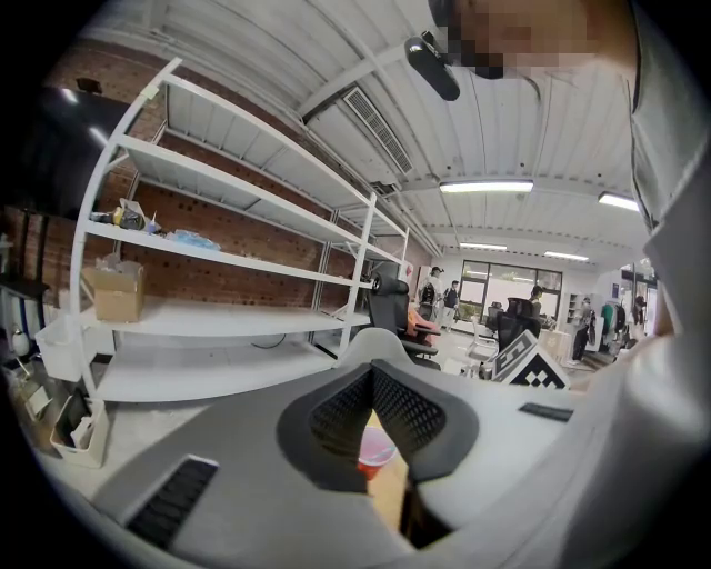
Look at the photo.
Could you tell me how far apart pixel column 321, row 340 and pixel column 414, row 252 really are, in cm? 339.1 centimeters
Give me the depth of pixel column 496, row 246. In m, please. 3.375 meters
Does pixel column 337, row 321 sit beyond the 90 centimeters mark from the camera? yes
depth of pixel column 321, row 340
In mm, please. 1858 millimeters
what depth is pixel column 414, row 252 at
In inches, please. 168.1 inches
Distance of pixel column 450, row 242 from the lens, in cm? 453.2 centimeters
